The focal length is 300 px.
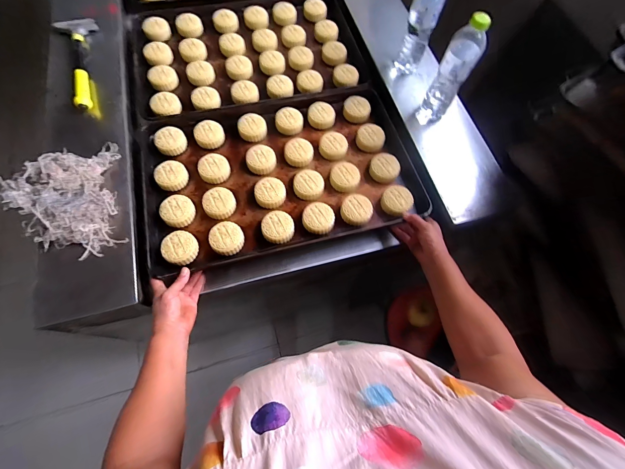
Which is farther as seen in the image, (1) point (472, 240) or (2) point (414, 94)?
(1) point (472, 240)

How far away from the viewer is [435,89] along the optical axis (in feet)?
2.392

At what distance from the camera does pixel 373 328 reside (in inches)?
53.50

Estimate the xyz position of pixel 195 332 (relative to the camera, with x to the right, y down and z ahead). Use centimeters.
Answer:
(-51.3, 43.2, 133.3)

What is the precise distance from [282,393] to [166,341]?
27.1cm

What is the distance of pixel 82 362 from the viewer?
4.971 ft

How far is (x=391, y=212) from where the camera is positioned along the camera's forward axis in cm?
66.3

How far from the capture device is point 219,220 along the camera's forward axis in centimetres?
64.8

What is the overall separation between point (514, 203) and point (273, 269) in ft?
2.136

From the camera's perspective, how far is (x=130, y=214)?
62.4cm

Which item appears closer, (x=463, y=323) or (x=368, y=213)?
(x=463, y=323)

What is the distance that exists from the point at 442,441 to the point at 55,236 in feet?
2.235

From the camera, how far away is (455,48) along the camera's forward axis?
1.970ft

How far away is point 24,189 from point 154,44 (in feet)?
1.655

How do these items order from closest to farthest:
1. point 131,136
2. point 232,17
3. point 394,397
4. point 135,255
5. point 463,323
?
point 394,397 → point 463,323 → point 135,255 → point 131,136 → point 232,17

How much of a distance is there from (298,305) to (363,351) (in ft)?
3.591

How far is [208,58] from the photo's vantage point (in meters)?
0.847

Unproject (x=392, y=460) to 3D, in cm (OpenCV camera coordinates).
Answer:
(6.1, 17.4, 23.3)

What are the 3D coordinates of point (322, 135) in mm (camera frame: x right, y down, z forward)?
(24, -243, 745)

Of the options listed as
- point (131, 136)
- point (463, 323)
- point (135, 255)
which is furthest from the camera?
point (131, 136)

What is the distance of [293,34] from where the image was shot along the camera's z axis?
2.810ft

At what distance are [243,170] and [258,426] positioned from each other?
22.04 inches

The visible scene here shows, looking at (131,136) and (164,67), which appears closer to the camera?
(131,136)
